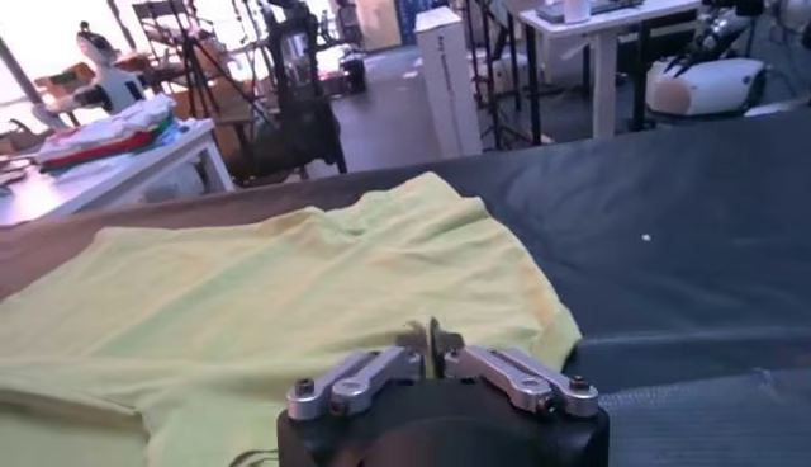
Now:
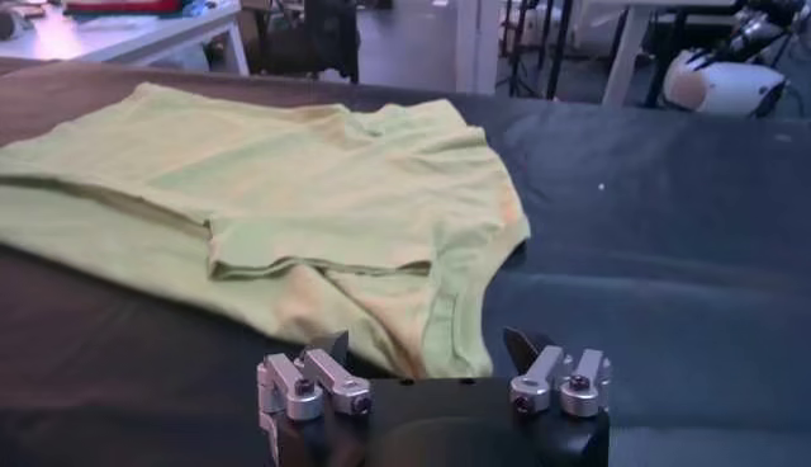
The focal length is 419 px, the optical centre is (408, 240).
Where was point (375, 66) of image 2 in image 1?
[360, 148]
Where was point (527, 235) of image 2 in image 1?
[577, 336]
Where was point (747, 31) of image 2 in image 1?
[715, 29]
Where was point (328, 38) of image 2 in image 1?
[308, 132]
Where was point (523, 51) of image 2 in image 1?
[499, 99]
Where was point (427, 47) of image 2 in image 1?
[406, 117]
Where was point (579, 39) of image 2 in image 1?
[550, 76]
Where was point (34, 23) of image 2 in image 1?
[13, 188]
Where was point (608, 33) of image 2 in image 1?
[577, 64]
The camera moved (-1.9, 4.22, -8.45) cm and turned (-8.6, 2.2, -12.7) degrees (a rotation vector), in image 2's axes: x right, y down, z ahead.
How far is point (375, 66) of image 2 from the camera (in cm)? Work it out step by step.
Same point in image 1: (360, 148)
Lens distortion: small
With the camera's turn undone = (360, 148) rotated by (8.6, -2.2, 12.7) degrees = (371, 68)
Parallax in x = 371 - 375 = -4 px, too small to triangulate
Estimated depth ≈ 315.8 cm
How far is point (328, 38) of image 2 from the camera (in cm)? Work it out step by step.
Same point in image 1: (308, 132)
Lens distortion: small
With the camera's turn undone = (308, 132) rotated by (8.6, -2.2, 12.7) degrees = (320, 38)
Parallax in x = 320 - 328 = -8 px, too small to triangulate
Estimated depth ≈ 186.6 cm
